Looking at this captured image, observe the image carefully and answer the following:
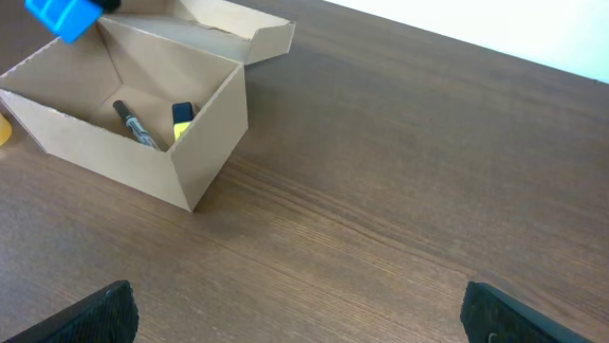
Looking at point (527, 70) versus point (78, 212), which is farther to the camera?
point (527, 70)

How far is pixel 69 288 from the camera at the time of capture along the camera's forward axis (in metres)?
0.312

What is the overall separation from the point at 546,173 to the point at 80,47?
0.580 meters

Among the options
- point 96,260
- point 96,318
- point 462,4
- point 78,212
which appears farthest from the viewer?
point 462,4

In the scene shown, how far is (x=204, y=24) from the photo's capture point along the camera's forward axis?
1.579ft

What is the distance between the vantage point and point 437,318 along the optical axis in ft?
1.065

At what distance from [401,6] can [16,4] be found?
63.5cm

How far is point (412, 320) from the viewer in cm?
32.1

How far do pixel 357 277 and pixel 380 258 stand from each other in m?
0.032

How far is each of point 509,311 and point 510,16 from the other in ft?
2.004

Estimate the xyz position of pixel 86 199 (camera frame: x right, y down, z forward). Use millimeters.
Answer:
(-234, 30, 364)

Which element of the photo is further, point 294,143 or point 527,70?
point 527,70

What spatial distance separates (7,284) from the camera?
0.310 m

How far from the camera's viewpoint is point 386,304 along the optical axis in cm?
32.8

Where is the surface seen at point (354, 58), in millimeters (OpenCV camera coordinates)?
(79, -176, 537)

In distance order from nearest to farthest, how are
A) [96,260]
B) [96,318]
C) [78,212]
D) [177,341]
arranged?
[96,318] < [177,341] < [96,260] < [78,212]

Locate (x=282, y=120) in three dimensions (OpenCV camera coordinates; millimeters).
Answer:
(-28, -67, 452)

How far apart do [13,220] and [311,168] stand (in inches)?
12.48

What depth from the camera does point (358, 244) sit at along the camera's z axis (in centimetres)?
36.1

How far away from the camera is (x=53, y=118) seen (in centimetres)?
30.9

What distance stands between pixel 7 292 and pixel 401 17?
2.152 feet

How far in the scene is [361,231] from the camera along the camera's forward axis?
0.370 metres

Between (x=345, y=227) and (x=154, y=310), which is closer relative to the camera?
(x=154, y=310)
